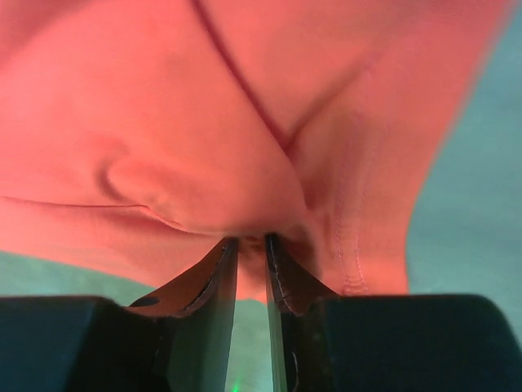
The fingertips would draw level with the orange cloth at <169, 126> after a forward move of 2.8 cm.
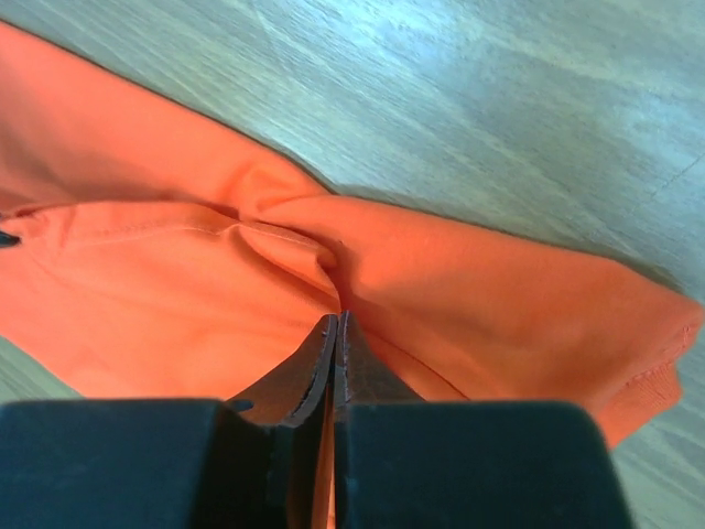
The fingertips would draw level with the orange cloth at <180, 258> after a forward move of 4.3 cm.
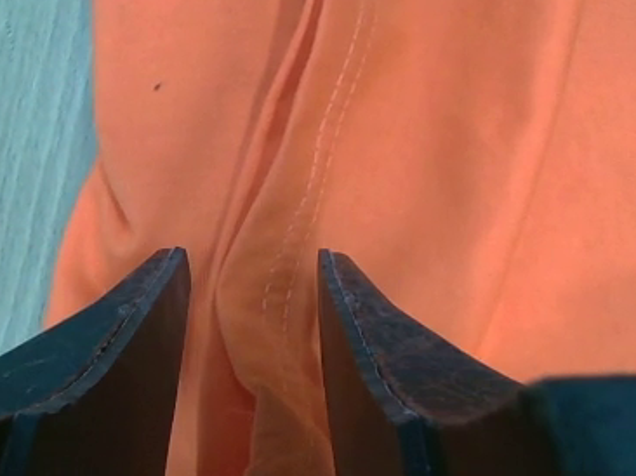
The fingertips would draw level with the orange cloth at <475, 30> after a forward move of 5.0 cm.
